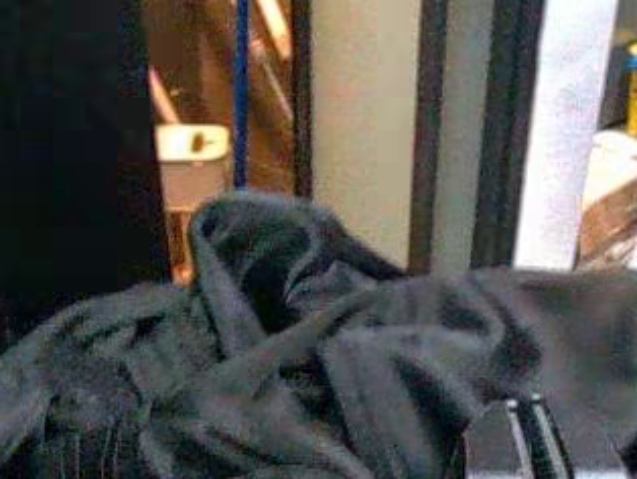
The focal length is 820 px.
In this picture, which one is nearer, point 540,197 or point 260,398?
point 260,398

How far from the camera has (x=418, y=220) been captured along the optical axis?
1049 millimetres

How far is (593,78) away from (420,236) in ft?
1.27

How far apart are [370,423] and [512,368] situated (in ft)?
0.22

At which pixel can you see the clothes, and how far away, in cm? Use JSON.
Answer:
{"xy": [282, 429], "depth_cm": 23.9}

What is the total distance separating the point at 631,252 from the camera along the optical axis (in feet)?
5.14

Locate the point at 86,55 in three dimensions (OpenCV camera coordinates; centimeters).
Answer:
(-10.4, -8.2, 40.3)

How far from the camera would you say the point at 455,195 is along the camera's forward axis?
1.11m

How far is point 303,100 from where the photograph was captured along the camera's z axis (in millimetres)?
1213

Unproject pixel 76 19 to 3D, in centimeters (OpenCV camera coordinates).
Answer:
(-10.5, -9.6, 39.4)

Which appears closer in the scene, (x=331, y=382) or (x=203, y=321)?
(x=331, y=382)

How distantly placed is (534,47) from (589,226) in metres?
0.45

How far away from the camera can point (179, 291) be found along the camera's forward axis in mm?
417

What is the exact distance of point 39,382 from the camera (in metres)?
0.31

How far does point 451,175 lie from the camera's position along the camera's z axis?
1.09 m

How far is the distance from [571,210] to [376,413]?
3.600 ft

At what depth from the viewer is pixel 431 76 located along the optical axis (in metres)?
0.98

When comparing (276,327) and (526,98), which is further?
(526,98)
